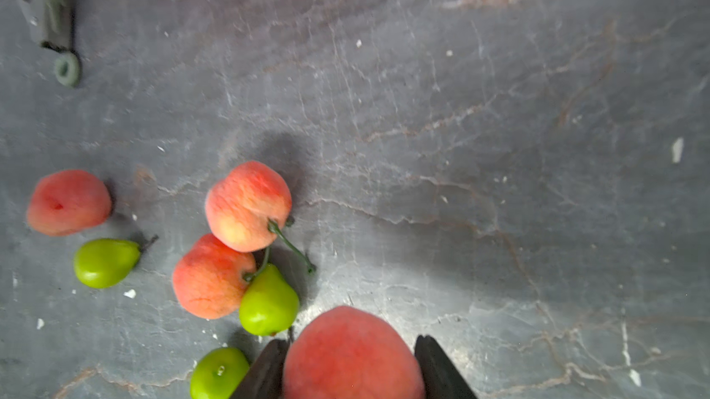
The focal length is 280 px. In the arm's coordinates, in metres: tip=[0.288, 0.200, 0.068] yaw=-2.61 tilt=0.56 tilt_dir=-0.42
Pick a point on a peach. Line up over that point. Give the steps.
Peach: pixel (352, 375)
Going straight down, the gripper lands at: (347, 352)
Gap right in the picture ≈ 0.009 m
Gap up in the picture ≈ 0.007 m (measured in the arm's xy plane; from this camera angle, the point appears below the landing spot)
Picture right, in the arm's axes = (cos(yaw), sin(yaw)) = (cos(-2.61), sin(-2.61)) = (-0.862, -0.507)
Picture up, in the arm's axes = (-sin(yaw), cos(yaw)) = (0.507, -0.862)
Move = gap right · picture right + gap up · picture up = 0.009 · (-0.862, -0.507) + 0.007 · (0.507, -0.862) = (-0.004, -0.011) m
Goal = tip + move = (0.288, 0.200) + (-0.004, -0.011) = (0.284, 0.189) m
Distance to move = √((-0.004)² + (-0.011)²) = 0.012 m
Lined up before the move (within 0.02 m)? 0.012 < 0.02, so yes
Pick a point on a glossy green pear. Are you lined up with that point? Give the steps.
Glossy green pear: pixel (268, 311)
Going straight down, the gripper lands at: (347, 352)
Gap right in the picture ≈ -0.054 m
Gap up in the picture ≈ -0.008 m (measured in the arm's xy plane; from this camera angle, the point appears above the landing spot)
Picture right, in the arm's axes = (cos(yaw), sin(yaw)) = (cos(-2.61), sin(-2.61)) = (-0.862, -0.507)
Picture up, in the arm's axes = (-sin(yaw), cos(yaw)) = (0.507, -0.862)
Move = gap right · picture right + gap up · picture up = -0.054 · (-0.862, -0.507) + (-0.008) · (0.507, -0.862) = (0.042, 0.034) m
Goal = tip + move = (0.288, 0.200) + (0.042, 0.034) = (0.330, 0.234) m
Distance to move = √(0.042² + 0.034²) = 0.054 m
Lined up (within 0.02 m)? 0.054 ≥ 0.02, so no
